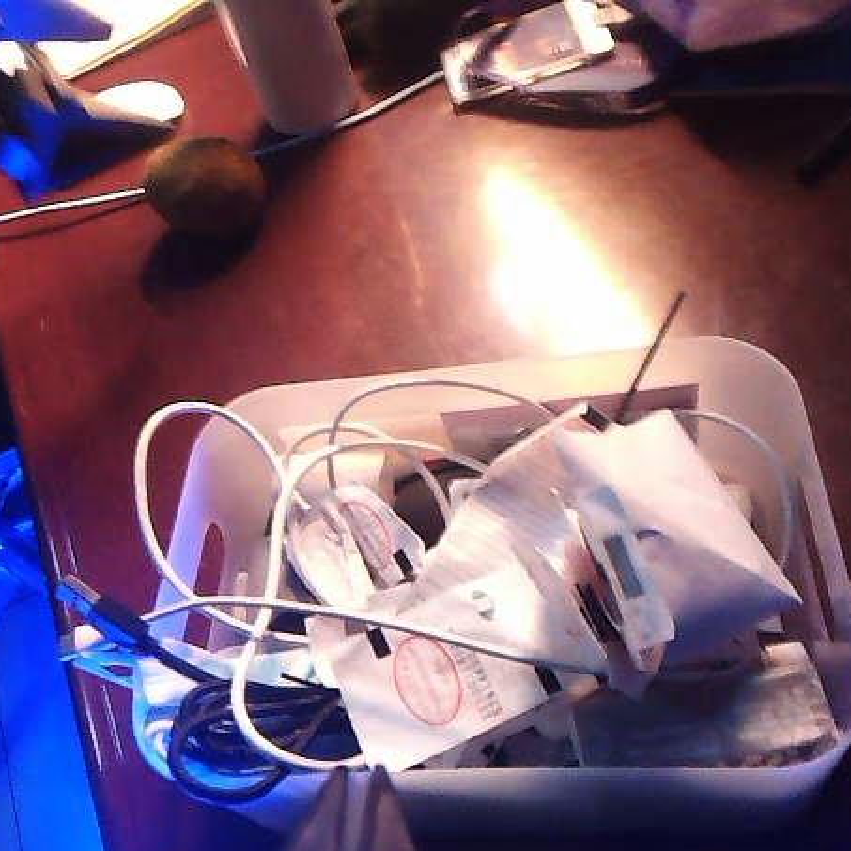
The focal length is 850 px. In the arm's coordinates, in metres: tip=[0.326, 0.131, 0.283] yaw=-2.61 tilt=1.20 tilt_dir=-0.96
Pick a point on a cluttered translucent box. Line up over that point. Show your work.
Cluttered translucent box: at (767, 393)
Spot straight below the gripper: below the image
Offset right in the image ≈ 0.092 m
Offset up in the image ≈ 0.171 m
Image right, in the arm's axes = (cos(yaw), sin(yaw)) = (cos(-2.61), sin(-2.61)) = (-0.862, -0.507)
Image up, in the arm's axes = (-sin(yaw), cos(yaw)) = (0.507, -0.862)
Move = offset right * image right + offset up * image up = 0.092 * (-0.862, -0.507) + 0.171 * (0.507, -0.862) = (0.007, -0.194) m
New position = tip + move = (0.326, 0.131) + (0.007, -0.194) = (0.333, -0.063) m
Length of the move = sqrt(0.007^2 + (-0.194)^2) = 0.194 m
Lined up already (within 0.02 m)? 0.194 >= 0.02, so no
